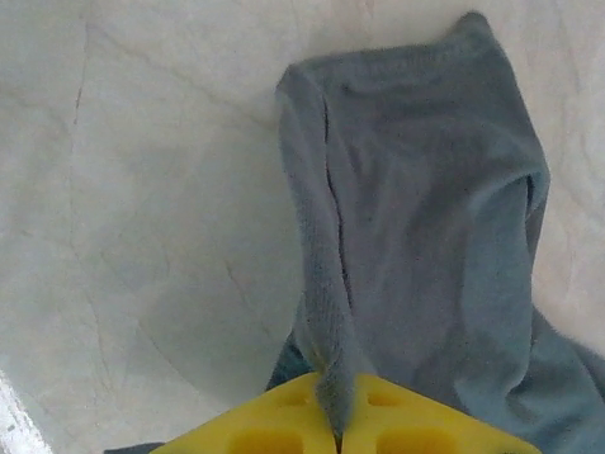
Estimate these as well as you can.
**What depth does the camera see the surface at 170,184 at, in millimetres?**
264 millimeters

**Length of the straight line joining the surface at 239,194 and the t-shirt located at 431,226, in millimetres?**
115 millimeters

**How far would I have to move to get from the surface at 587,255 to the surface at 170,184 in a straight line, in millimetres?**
287 millimeters

